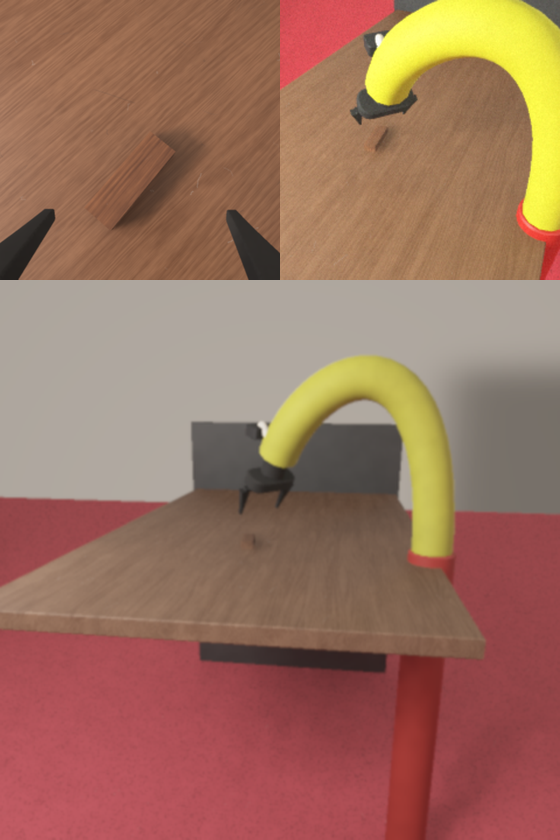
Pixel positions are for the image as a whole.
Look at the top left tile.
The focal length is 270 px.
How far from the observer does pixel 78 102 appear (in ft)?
0.797

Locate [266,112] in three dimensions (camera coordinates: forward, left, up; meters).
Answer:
(0.235, -0.112, 0.024)

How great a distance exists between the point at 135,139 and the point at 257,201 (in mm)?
112

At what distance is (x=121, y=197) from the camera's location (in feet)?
0.677

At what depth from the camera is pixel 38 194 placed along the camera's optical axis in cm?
22.5

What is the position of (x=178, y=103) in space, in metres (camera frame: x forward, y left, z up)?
(0.240, -0.034, 0.032)

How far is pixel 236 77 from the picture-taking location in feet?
0.801

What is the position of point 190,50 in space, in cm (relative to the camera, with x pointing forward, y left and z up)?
(25.2, -4.7, 8.2)

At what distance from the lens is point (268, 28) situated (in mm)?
255

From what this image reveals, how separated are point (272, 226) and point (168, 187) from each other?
0.088 m

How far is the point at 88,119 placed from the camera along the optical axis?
0.783 feet

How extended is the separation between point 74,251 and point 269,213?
0.156 metres

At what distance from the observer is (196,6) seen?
0.264 metres

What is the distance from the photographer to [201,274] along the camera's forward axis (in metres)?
0.205

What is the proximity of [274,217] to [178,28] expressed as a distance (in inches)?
7.41

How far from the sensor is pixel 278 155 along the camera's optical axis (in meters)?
0.225
